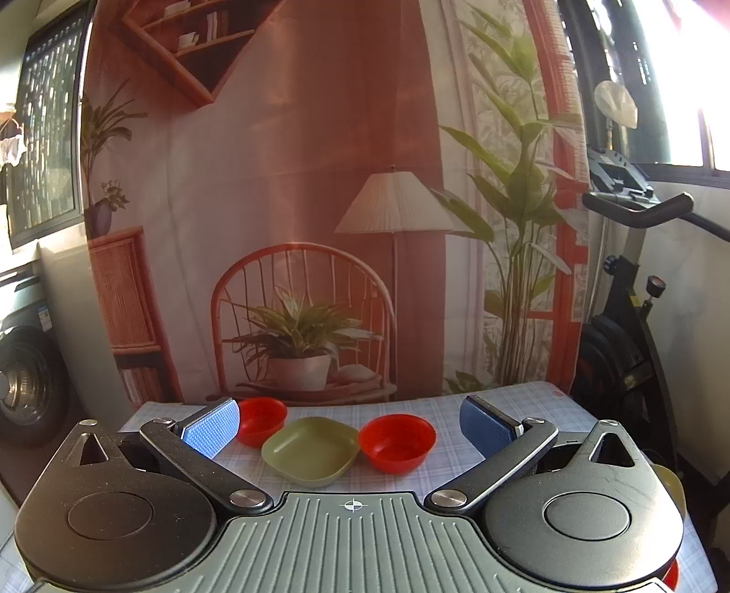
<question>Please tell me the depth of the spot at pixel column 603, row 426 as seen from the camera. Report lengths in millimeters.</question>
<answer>Looks like 75 mm.</answer>
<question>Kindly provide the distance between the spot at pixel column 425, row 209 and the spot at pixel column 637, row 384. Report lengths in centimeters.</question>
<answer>I'd say 68.6 cm.</answer>
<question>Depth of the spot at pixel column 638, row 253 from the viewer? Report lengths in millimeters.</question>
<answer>It's 630 mm away.</answer>
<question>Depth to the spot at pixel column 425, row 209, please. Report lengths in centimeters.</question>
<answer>It's 66.8 cm away.</answer>
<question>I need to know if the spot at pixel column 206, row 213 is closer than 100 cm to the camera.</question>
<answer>Yes</answer>
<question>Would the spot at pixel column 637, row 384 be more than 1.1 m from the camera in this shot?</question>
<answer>No</answer>
